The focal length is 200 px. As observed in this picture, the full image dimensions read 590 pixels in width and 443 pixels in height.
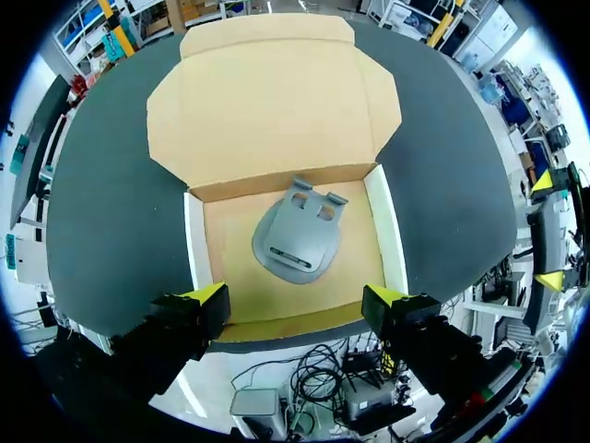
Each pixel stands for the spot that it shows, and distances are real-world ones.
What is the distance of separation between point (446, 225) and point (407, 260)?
0.090m

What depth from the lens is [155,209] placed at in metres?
0.193

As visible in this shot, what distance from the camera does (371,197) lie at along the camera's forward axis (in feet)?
0.664

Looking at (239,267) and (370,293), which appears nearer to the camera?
(370,293)

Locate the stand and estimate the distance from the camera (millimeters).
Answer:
(297,242), 177 millimeters

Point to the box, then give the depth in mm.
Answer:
(383, 221), 185 mm

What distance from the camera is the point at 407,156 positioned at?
0.753ft

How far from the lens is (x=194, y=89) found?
0.442 ft

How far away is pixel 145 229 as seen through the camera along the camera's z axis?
7.38 inches

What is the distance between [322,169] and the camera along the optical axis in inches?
7.08

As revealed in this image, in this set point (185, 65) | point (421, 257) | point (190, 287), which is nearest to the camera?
point (185, 65)

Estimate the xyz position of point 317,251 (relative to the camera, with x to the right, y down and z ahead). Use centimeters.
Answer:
(1.9, 3.2, 17.7)

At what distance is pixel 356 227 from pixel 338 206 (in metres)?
0.037

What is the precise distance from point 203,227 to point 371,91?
0.223m

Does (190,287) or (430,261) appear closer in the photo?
(190,287)

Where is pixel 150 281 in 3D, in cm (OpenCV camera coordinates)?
(-17.6, 7.8, 17.7)

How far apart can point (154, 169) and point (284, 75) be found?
197 millimetres

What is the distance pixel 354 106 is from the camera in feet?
0.535

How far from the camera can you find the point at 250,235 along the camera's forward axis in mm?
193
